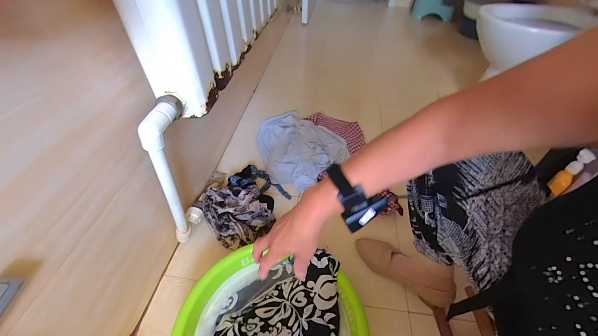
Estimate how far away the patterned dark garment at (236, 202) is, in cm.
77.3
